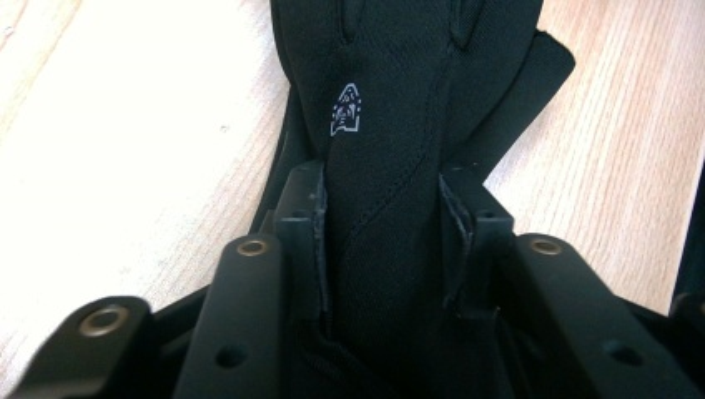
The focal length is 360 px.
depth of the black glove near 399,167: 9cm
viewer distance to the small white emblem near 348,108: 9cm
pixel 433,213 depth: 9cm
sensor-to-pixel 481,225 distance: 8cm
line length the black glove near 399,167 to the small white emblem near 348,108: 2cm
